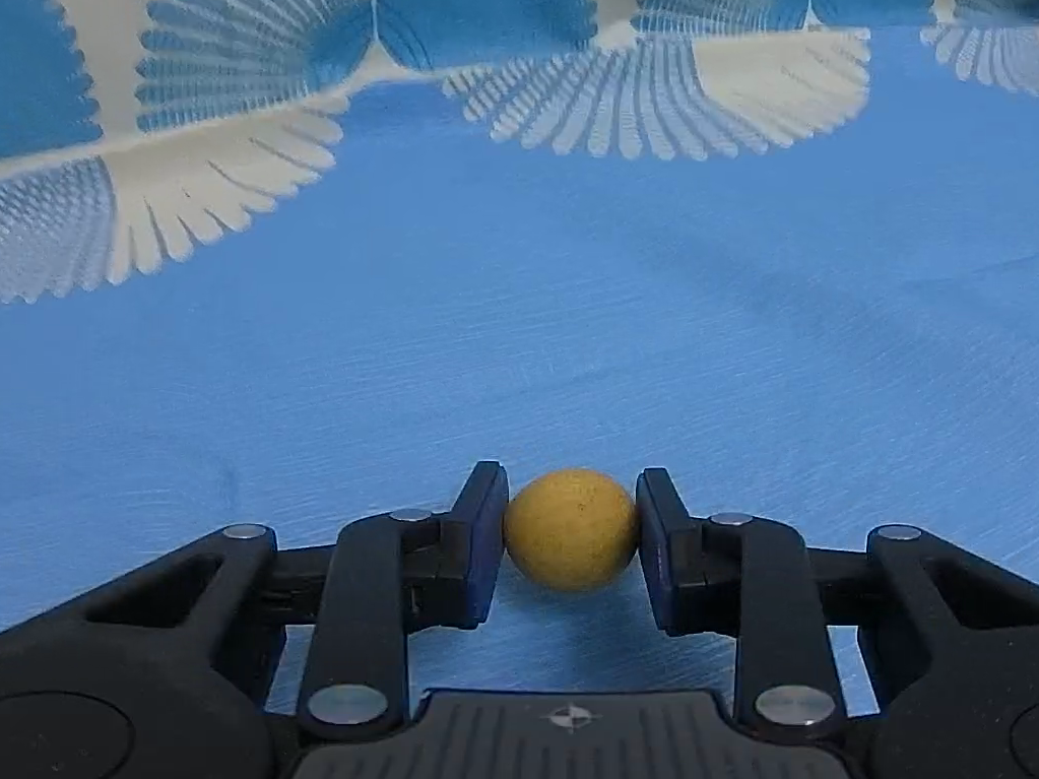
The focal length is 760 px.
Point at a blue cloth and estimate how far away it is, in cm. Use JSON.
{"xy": [683, 335], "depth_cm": 23.0}
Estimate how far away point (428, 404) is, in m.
0.210
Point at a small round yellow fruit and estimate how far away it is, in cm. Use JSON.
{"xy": [571, 530], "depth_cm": 12.7}
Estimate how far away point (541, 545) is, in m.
0.127
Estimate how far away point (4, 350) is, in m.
0.226
